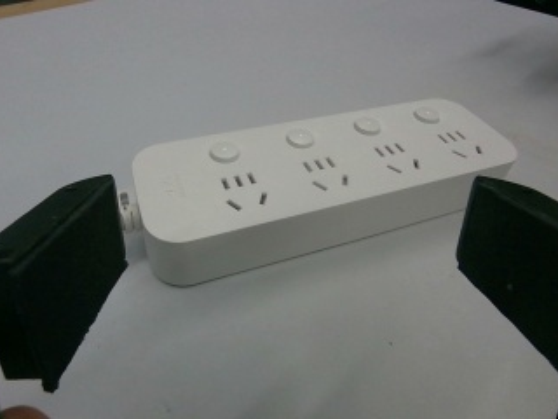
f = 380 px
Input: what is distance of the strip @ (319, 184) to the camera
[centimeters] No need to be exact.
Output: 18 centimeters
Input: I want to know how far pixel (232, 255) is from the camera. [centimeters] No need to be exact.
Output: 17 centimeters
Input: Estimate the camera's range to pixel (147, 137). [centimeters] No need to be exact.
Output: 25 centimeters
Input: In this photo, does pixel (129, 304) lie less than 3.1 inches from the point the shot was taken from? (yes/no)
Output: no
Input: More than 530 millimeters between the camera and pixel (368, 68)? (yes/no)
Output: no
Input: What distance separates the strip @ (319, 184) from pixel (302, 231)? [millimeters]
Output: 25 millimeters
